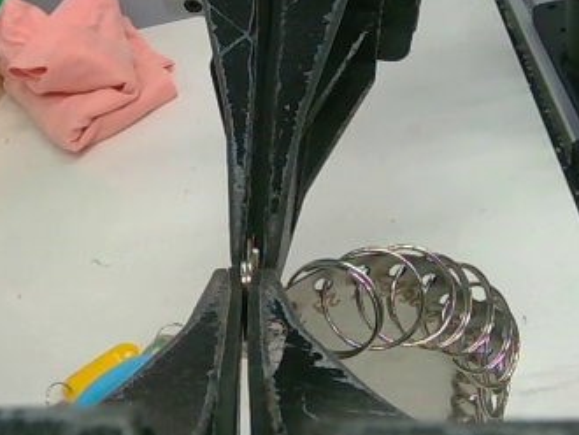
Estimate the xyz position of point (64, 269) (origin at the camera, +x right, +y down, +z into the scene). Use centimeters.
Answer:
(-15.7, 3.6, 46.9)

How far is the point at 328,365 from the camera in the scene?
94mm

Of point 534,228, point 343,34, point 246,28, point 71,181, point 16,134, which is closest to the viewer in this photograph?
point 246,28

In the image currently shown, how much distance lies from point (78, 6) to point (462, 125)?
39.9cm

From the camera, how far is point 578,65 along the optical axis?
47.0cm

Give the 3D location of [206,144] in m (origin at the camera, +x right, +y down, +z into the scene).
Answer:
(-0.067, -0.058, 0.541)

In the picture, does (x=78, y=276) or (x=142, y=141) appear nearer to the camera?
(x=78, y=276)

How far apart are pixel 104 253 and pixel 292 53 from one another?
1.152 feet

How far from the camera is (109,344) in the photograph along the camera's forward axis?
0.41 metres

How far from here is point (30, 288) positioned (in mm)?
461

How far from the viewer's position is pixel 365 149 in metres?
0.49

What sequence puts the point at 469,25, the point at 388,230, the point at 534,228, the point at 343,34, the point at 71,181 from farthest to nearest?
the point at 469,25 > the point at 71,181 > the point at 388,230 > the point at 534,228 > the point at 343,34

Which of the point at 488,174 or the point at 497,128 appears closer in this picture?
the point at 488,174

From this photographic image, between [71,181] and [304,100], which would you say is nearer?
[304,100]

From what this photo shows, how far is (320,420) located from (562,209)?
368 millimetres

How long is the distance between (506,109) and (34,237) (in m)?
0.35

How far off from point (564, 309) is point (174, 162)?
0.30 metres

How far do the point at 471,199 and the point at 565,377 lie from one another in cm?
13.4

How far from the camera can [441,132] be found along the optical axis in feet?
1.59

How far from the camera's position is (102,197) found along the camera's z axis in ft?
1.71

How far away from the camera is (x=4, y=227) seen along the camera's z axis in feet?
1.71

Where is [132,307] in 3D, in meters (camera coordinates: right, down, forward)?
(-0.098, 0.056, 0.426)

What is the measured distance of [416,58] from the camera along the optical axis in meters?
0.56
